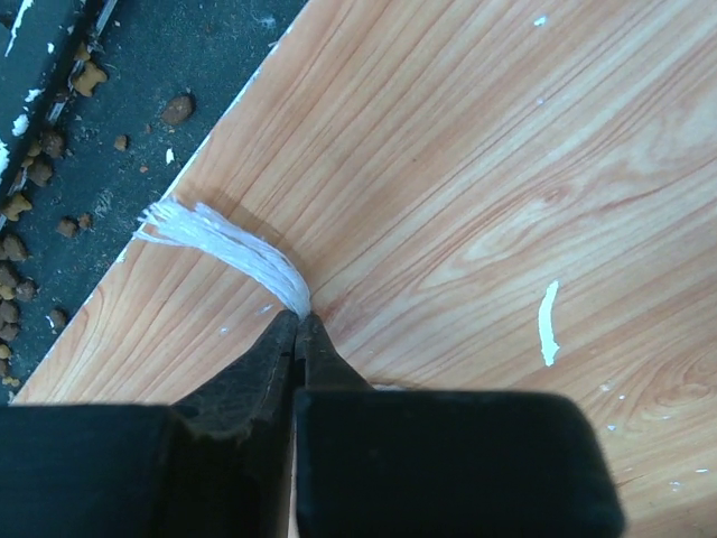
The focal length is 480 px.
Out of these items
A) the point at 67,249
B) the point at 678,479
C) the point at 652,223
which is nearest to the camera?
the point at 652,223

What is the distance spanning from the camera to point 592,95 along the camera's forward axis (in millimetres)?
110

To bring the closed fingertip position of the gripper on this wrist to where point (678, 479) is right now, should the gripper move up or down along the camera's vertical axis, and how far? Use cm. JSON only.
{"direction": "down", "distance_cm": 6.3}

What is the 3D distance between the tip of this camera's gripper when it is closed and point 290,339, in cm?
3.0

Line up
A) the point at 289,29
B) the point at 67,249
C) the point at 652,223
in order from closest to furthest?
the point at 289,29 < the point at 652,223 < the point at 67,249

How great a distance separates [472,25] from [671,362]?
12.2cm

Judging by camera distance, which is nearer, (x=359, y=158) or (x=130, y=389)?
(x=359, y=158)

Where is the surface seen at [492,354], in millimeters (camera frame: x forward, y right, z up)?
(157, 42, -27)

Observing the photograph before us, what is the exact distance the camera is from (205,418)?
70mm

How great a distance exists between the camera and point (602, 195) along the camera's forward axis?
0.12 m

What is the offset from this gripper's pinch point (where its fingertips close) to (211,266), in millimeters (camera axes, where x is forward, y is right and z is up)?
(-11, -24, 18)

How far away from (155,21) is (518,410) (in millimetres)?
127

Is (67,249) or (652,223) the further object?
(67,249)

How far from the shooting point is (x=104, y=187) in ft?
0.47

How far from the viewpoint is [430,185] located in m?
0.12

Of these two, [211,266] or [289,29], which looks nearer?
[289,29]

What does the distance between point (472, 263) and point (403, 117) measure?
46 millimetres

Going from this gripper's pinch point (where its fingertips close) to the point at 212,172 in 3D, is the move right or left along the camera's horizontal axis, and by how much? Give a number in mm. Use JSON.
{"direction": "left", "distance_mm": 18}

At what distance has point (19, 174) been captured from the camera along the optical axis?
0.14m

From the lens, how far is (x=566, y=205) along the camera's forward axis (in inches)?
4.95

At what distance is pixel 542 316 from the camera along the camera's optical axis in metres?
0.15

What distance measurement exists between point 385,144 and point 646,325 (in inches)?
3.81

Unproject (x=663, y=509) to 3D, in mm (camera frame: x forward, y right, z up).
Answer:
(206, 124, -98)

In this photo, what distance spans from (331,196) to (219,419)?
6.9 centimetres

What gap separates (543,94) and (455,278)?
0.05 m

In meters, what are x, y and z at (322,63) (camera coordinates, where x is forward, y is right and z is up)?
(0.105, -0.008, 0.045)

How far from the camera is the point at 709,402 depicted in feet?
0.55
